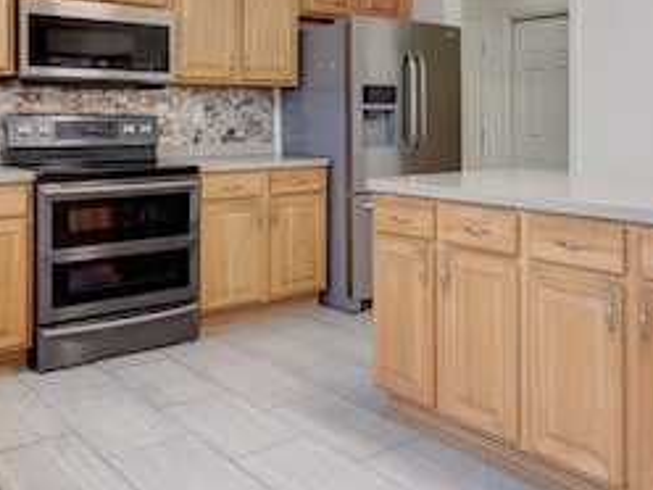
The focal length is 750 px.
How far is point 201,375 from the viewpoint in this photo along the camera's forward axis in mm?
3502

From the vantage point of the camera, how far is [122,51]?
388 cm

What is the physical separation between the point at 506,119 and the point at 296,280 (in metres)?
2.22

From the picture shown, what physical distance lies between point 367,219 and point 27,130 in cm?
178

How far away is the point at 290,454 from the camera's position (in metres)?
2.68

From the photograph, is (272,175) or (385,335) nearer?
(385,335)

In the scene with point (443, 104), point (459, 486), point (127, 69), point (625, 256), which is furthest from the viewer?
point (443, 104)

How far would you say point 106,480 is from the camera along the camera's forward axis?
2.59m

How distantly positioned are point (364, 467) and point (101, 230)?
5.99 ft

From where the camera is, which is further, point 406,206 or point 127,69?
point 127,69

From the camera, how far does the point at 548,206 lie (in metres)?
2.10

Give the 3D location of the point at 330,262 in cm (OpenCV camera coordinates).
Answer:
(4, 8, 455)

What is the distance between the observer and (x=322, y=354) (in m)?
3.72

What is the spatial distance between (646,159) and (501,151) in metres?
1.95

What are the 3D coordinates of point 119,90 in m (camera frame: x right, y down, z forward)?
(-1.10, -0.86, 4.24)

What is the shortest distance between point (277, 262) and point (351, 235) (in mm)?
435

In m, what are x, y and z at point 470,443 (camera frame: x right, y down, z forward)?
(0.49, 0.64, 2.57)

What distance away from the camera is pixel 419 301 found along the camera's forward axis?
2641mm

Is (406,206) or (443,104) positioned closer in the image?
(406,206)

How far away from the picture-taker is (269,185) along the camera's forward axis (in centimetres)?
424

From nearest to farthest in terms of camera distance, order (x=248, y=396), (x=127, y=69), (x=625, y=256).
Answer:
1. (x=625, y=256)
2. (x=248, y=396)
3. (x=127, y=69)

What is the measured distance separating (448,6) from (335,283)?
192 cm

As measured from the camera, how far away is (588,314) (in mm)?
2064
